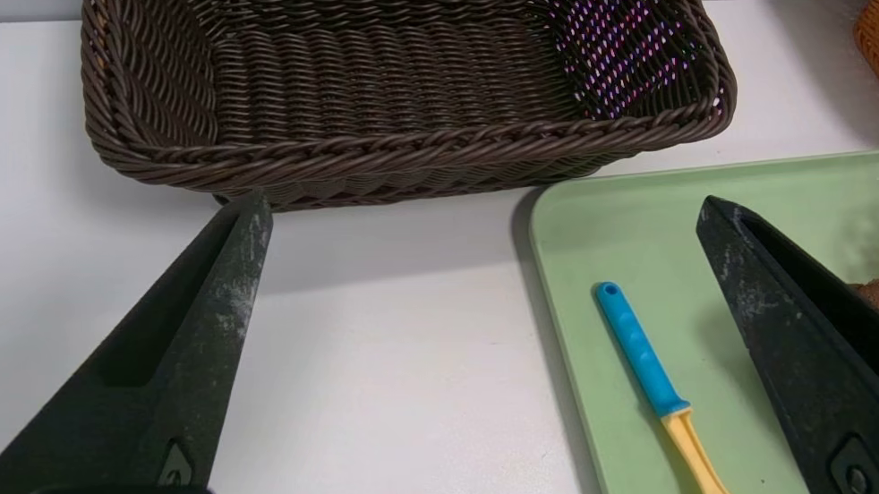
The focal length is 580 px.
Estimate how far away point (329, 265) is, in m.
0.323
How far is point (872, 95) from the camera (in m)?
0.445
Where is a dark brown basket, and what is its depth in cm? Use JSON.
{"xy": [349, 53], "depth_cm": 38.3}
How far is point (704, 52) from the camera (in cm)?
29.1
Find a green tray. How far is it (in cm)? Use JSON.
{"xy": [862, 205], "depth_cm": 38.6}
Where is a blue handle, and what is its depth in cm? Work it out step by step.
Location: (667, 402)
Edges: (599, 285), (675, 412)
Size in the image = √((675 - 599)² + (412 - 285)²) = 148 px
Physical size ≈ 7.6 cm
Depth = focal length · physical size / size in the image = 580 · 7.6 / 148 = 29.8 cm
